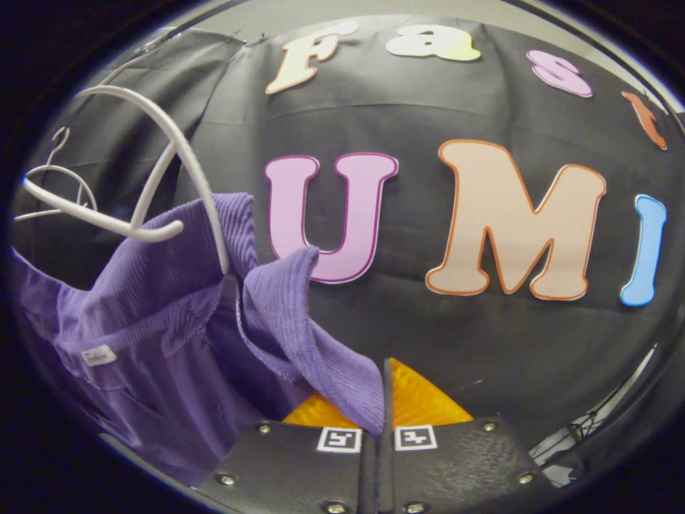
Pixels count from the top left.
the surface at (486,181)–the surface at (481,96) distance: 23 centimetres
the surface at (497,109) depth: 31 centimetres
camera-to-surface at (539,401) distance: 30 centimetres
the surface at (481,96) observed depth: 32 centimetres
closer one (the surface at (486,181), the surface at (382,252)): The surface at (486,181)
the surface at (444,108) camera range: 35 centimetres
